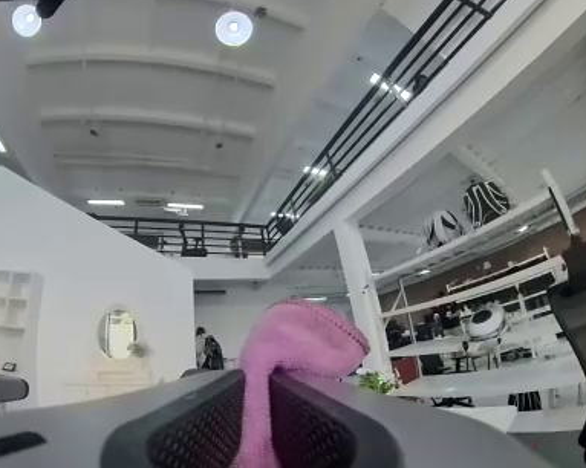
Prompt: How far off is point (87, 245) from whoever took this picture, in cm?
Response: 217.3 cm

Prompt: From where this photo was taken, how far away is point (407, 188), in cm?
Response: 296.2 cm

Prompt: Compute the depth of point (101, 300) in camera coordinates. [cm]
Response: 201.4 cm

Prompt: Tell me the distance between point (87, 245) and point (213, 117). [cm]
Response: 465.5 cm

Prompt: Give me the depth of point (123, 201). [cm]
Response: 699.4 cm

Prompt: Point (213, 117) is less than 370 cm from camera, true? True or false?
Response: false

